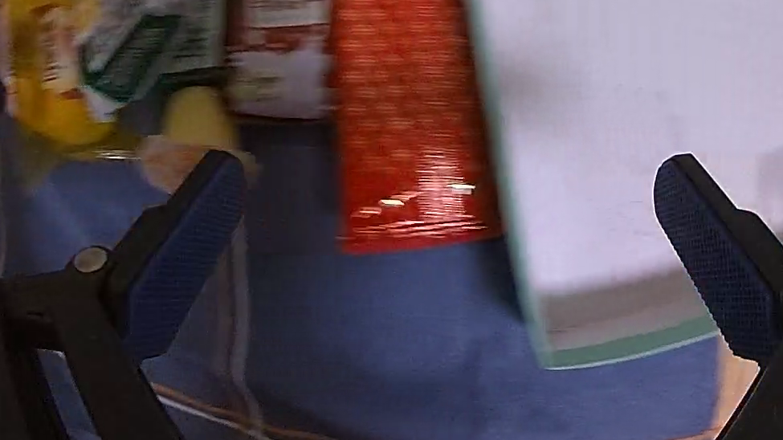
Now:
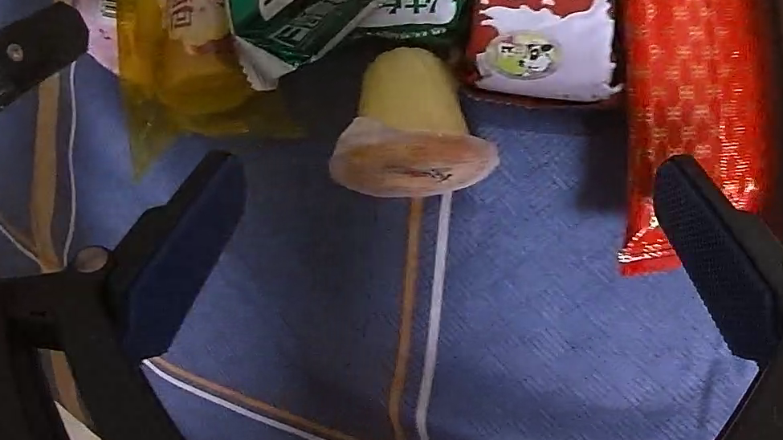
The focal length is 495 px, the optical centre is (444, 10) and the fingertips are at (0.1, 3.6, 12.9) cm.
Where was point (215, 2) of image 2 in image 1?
[73, 61]
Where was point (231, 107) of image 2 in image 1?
[98, 138]
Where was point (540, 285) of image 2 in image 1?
[306, 268]
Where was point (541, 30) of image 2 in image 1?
[271, 66]
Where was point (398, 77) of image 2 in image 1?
[182, 107]
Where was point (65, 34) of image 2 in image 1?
out of view
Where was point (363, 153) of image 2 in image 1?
[157, 160]
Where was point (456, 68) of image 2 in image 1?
[225, 98]
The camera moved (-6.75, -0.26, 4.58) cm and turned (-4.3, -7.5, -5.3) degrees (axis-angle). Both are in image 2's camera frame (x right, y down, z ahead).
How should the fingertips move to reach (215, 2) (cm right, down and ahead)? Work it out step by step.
Match in image 1: (73, 61)
Lens distortion: too large to triangulate
Depth by eye ≈ 14.4 cm
Right of the camera ≈ -7.2 cm
Down from the camera ≈ -0.2 cm
From the fingertips = (right, down, depth) − fingertips = (-7.2, -0.2, 14.4) − (0.1, 3.6, 12.9) = (-7.3, -3.8, 1.5) cm
Would the fingertips close on that exact spot? no
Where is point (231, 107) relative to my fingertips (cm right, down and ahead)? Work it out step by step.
Match in image 1: (98, 138)
Lens distortion: too large to triangulate
Depth by eye ≈ 15.2 cm
Right of the camera ≈ -7.1 cm
Down from the camera ≈ 3.3 cm
From the fingertips = (right, down, depth) − fingertips = (-7.1, 3.3, 15.2) − (0.1, 3.6, 12.9) = (-7.2, -0.3, 2.3) cm
Would the fingertips close on that exact spot? no
